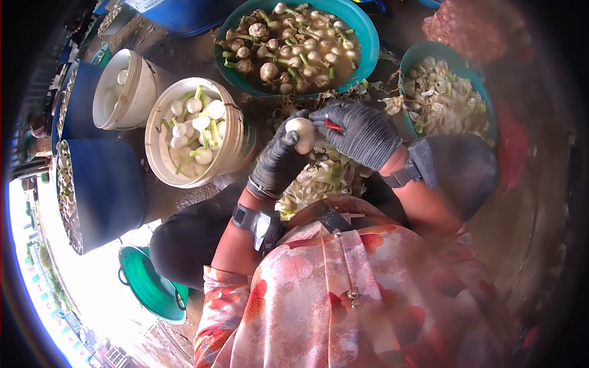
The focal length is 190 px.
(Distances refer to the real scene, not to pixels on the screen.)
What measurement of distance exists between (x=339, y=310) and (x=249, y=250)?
0.644 ft

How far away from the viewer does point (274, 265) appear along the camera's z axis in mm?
220

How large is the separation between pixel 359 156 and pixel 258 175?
0.157 m

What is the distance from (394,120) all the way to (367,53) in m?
0.274

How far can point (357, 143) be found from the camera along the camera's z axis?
0.245m

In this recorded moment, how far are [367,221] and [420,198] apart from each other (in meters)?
0.092

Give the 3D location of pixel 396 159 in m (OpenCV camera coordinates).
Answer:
(0.145, -0.041, 0.241)

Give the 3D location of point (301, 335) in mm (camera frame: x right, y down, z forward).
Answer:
(6, 138, 137)

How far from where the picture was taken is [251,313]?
17.1cm

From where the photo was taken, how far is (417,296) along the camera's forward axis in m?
0.133

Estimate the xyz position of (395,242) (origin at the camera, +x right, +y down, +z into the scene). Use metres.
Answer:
(0.121, 0.067, 0.201)

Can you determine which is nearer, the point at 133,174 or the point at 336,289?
the point at 336,289

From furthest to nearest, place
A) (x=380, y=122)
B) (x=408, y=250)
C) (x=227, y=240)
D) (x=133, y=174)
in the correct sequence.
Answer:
(x=133, y=174)
(x=227, y=240)
(x=380, y=122)
(x=408, y=250)

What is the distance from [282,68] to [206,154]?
0.376 meters

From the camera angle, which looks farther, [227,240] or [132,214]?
[132,214]

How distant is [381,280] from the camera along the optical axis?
0.545 ft

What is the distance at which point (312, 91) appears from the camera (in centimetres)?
55.5

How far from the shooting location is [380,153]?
0.786ft

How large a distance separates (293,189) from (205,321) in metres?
0.490

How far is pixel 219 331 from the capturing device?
0.160 metres

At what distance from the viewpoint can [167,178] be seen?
16.89 inches

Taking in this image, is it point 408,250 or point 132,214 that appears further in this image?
point 132,214

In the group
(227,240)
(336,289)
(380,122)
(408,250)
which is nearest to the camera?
(336,289)
